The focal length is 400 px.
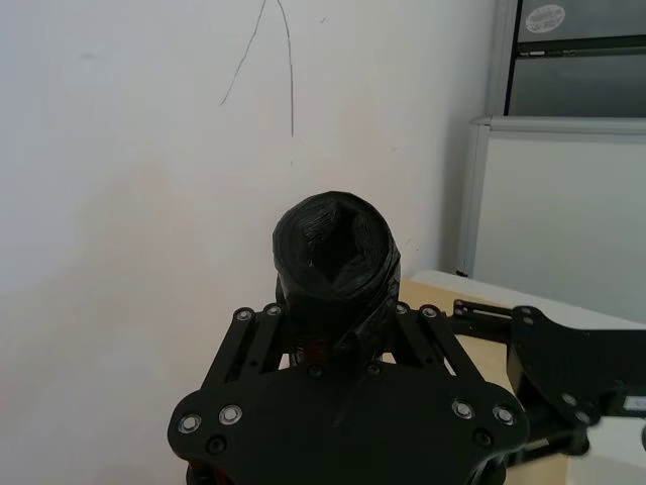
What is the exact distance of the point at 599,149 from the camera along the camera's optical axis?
58.2 cm

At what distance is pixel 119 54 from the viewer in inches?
8.39

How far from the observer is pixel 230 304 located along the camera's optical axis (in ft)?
1.132

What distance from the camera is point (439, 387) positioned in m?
0.113

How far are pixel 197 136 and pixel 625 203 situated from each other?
2.078 ft

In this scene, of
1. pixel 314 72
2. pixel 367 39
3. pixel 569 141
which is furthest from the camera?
pixel 569 141

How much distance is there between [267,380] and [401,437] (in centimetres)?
4.2

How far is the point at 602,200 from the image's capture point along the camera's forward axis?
0.606m

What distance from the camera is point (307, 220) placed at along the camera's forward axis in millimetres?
147

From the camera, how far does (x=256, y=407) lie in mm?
111

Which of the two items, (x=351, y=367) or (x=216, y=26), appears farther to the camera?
(x=216, y=26)

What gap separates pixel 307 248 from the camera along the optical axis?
0.479 feet

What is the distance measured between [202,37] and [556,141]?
1.824ft

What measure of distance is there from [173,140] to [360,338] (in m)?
0.193

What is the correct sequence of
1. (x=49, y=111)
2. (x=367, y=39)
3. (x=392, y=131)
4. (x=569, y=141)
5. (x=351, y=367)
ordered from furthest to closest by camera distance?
(x=569, y=141), (x=392, y=131), (x=367, y=39), (x=49, y=111), (x=351, y=367)

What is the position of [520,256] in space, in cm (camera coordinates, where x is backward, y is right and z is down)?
(-68.9, 34.6, 2.1)

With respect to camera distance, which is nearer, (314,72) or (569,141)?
(314,72)

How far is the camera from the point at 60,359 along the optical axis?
0.222 meters

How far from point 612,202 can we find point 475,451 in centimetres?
66.1

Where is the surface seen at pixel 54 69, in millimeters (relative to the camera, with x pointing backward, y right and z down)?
(-190, -129, -84)

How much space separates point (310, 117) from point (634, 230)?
0.554 m

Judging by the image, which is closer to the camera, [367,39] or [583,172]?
[367,39]

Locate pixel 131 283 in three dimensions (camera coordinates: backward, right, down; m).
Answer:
(-0.256, -0.123, 0.025)
